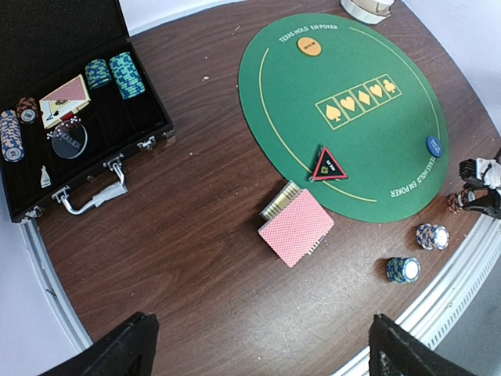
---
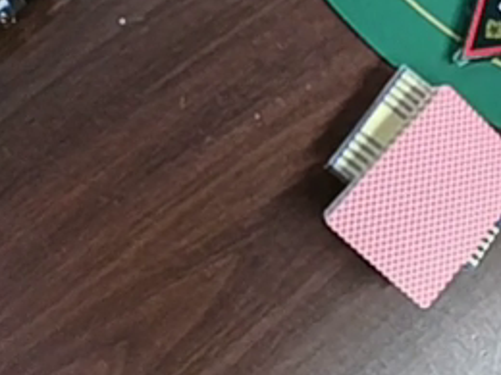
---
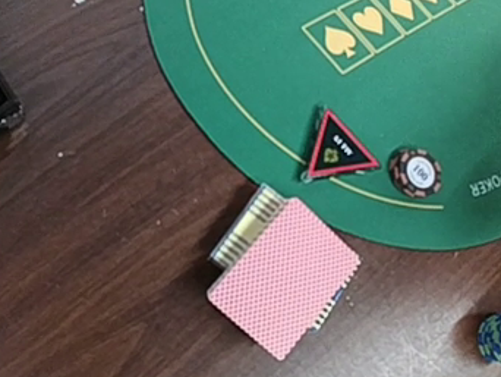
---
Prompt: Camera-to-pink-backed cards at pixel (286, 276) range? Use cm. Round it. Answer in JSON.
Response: {"value_cm": 32}

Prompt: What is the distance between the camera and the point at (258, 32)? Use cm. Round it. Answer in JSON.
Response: {"value_cm": 41}

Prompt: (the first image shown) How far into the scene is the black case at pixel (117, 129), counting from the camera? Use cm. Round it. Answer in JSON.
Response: {"value_cm": 35}

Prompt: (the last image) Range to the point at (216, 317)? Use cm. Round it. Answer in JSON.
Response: {"value_cm": 34}

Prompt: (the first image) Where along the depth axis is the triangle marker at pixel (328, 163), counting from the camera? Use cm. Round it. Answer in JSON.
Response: {"value_cm": 40}

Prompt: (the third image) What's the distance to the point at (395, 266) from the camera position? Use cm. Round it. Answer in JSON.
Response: {"value_cm": 37}

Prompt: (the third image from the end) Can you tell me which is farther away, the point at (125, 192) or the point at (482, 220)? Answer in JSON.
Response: {"value": "point at (482, 220)"}

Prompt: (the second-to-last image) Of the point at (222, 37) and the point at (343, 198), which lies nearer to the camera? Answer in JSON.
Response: {"value": "point at (343, 198)"}

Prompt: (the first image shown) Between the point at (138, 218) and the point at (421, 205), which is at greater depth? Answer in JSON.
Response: {"value": "point at (421, 205)"}

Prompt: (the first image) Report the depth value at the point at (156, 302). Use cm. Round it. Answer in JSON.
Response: {"value_cm": 33}

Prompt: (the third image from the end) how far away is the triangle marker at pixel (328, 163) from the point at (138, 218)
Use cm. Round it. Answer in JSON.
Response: {"value_cm": 30}

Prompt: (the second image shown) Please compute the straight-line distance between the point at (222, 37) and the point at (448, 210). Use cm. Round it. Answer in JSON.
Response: {"value_cm": 15}

